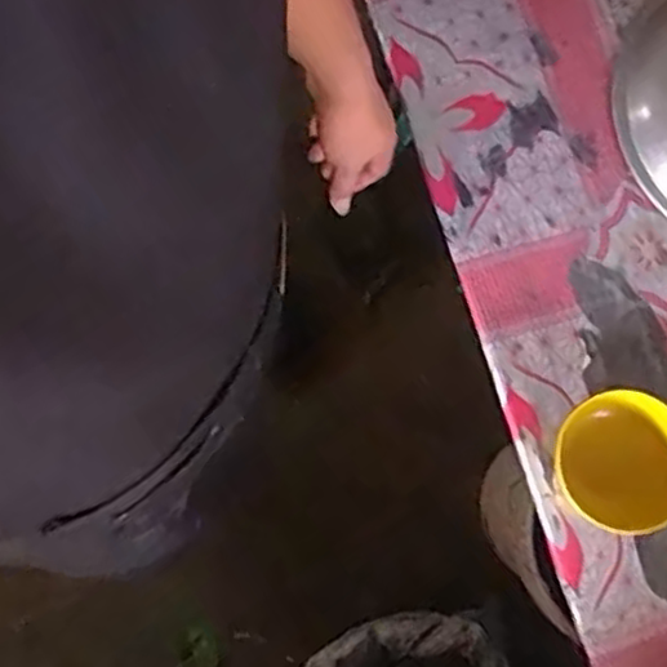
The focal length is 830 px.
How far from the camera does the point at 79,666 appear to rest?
4.498ft

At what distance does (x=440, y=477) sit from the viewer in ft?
4.91

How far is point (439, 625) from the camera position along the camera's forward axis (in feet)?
4.24

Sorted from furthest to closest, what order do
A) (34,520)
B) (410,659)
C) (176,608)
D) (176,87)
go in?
(176,608)
(410,659)
(34,520)
(176,87)

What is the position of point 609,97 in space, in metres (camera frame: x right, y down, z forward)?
(0.263, -0.226, 0.796)

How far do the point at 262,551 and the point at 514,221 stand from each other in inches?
35.51

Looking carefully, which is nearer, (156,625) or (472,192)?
(472,192)

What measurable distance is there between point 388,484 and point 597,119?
87.4 cm

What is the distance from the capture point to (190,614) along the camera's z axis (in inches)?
56.19

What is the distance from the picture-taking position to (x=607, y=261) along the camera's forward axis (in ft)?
2.56

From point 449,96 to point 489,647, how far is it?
0.85 meters

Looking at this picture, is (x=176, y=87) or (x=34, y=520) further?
(x=34, y=520)

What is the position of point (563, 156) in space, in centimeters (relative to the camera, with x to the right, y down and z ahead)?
(21.8, -16.8, 79.2)

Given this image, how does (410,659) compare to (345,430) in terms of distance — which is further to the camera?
(345,430)

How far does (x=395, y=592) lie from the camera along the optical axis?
4.725 ft

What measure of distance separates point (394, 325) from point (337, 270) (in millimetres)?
153

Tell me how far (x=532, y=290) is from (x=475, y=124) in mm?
167

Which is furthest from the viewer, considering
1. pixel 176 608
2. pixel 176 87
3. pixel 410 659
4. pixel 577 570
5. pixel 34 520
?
pixel 176 608

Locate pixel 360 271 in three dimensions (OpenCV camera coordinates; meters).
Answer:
(0.051, -0.119, 1.579)

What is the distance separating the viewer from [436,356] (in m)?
1.53

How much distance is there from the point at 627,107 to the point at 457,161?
17.2cm

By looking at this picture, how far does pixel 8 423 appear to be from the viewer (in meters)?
0.31

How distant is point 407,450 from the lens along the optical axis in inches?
59.88
